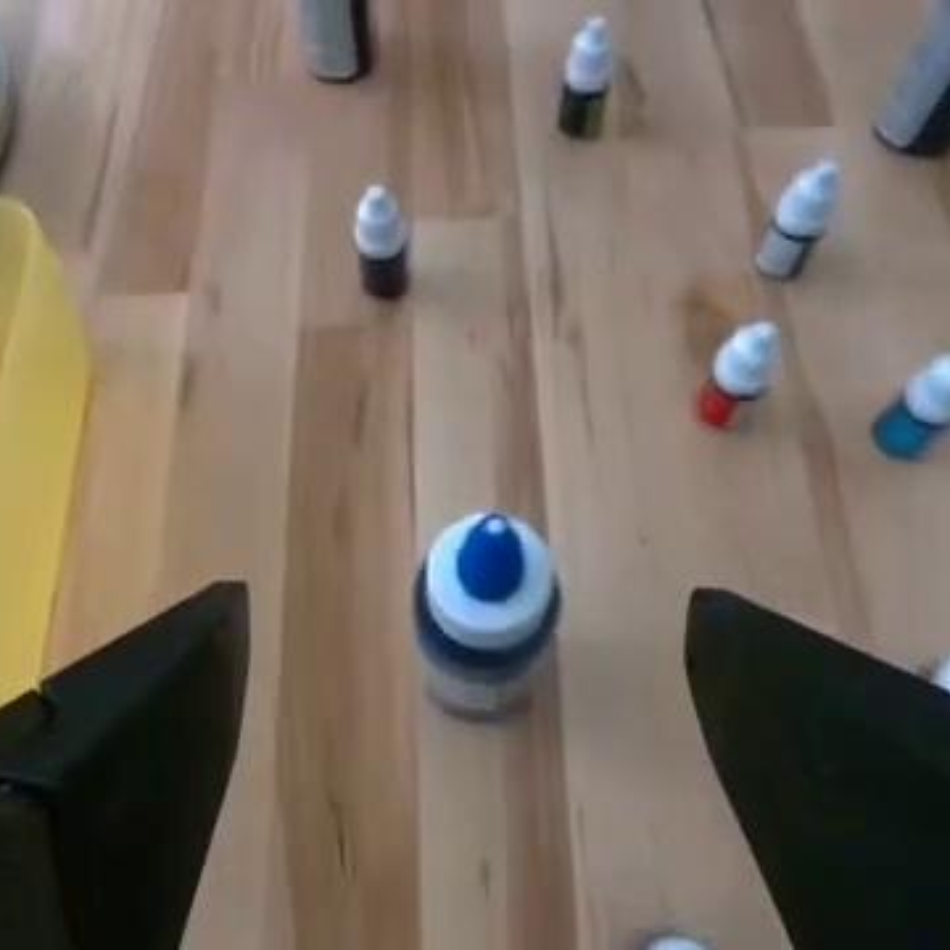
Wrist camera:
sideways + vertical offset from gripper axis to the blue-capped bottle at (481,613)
right: 0.5 centimetres / down: 3.0 centimetres
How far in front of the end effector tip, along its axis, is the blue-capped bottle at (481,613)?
~6.0 centimetres
